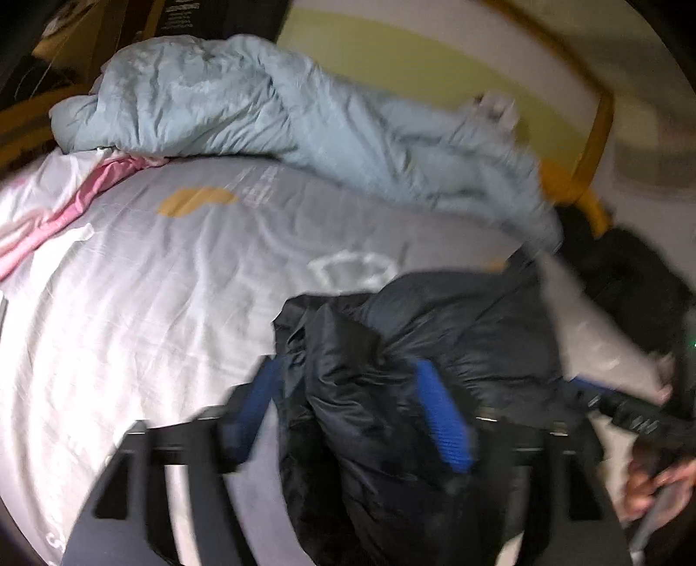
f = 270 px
From the surface at (x=224, y=362) to the surface at (x=179, y=405) it is 51 millimetres.
From the viewpoint of this photo, the surface at (x=158, y=113) is 354 millimetres away.
In the real scene, the surface at (x=187, y=434) and the surface at (x=462, y=203) are separated by 705 millimetres, point to point.
The surface at (x=484, y=419) is at a depth of 66 millimetres.
In the depth comparison of the surface at (x=179, y=405) and the surface at (x=385, y=80), the closer one is the surface at (x=179, y=405).
